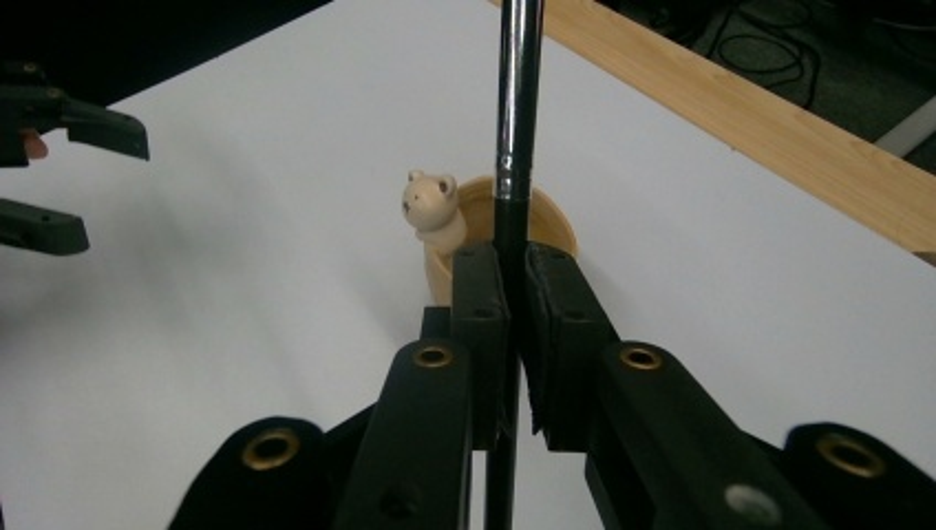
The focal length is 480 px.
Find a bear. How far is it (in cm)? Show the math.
Position in the image: (431, 193)
Edges: (433, 177), (433, 248)
Size in the image = 248 - 177 = 71 px
Real size ≈ 3.3 cm
Depth = focal length × real size / size in the image = 480 × 3.3 / 71 = 22.3 cm
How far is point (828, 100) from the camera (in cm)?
130.2
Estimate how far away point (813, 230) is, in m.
0.30
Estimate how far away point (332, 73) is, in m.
0.44
